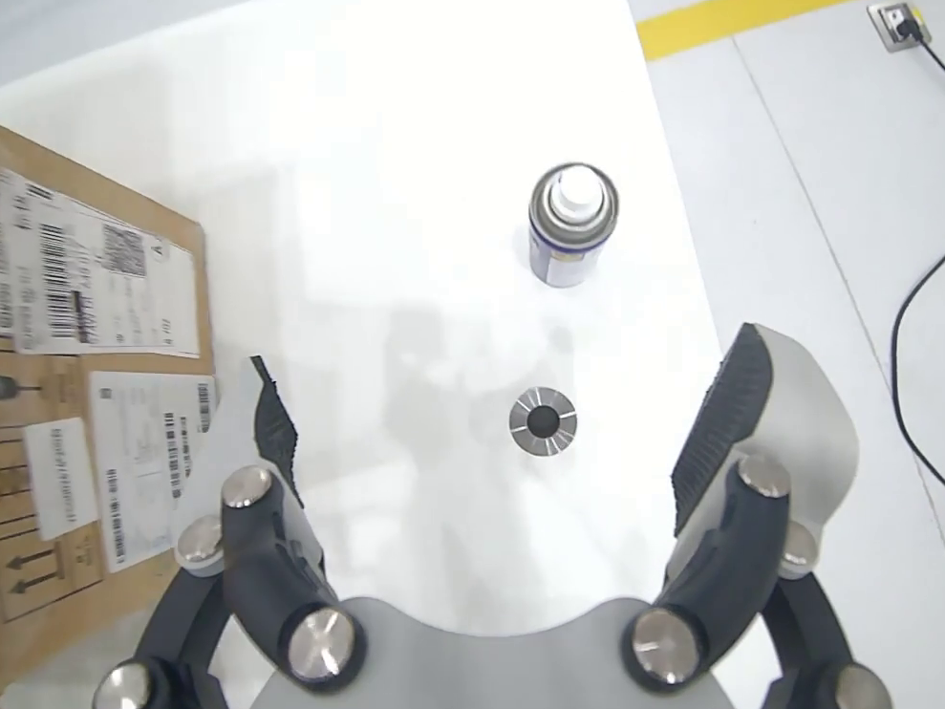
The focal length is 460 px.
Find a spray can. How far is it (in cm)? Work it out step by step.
Location: (573, 226)
Opposite edges: (528, 225), (615, 225)
Size in pixels = 615 − 528 = 87 px
Actual size ≈ 4.2 cm
Distance = focal length × actual size ÷ size in pixels = 460 × 4.2 ÷ 87 = 22.2 cm
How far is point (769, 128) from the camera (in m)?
0.899
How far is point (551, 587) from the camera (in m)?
0.294
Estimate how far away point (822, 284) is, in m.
0.844
